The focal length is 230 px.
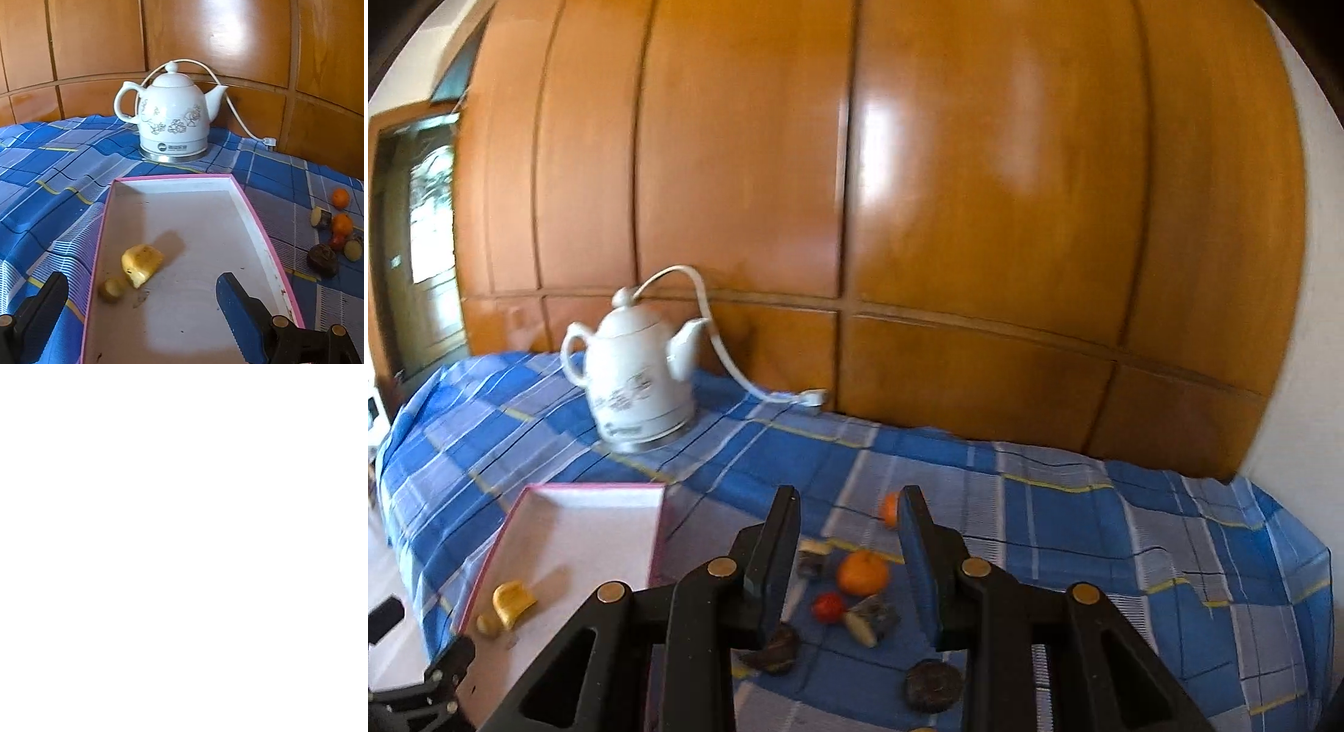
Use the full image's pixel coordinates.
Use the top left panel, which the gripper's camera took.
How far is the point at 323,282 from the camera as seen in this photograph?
0.220 m

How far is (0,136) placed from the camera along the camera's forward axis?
58.7 centimetres

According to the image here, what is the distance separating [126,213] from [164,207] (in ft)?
0.177

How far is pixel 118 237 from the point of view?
26.2cm

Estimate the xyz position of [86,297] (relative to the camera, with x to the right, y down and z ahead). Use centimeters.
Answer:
(-8.9, 11.0, 17.9)

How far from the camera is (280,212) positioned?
1.077 feet

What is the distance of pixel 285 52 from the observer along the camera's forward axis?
0.428 meters

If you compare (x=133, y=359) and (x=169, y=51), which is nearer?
(x=133, y=359)

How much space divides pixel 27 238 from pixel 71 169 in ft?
0.643

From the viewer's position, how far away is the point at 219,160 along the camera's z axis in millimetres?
463

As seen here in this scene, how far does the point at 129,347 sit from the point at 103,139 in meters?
0.444

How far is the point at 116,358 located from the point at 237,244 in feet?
0.608

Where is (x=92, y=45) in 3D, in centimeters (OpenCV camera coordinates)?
(-25.0, -43.7, 56.8)

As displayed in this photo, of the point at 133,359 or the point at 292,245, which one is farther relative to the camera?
the point at 292,245

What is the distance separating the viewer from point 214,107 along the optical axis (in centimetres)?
43.6

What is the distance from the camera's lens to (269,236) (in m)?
0.282

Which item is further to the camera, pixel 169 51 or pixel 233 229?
pixel 169 51
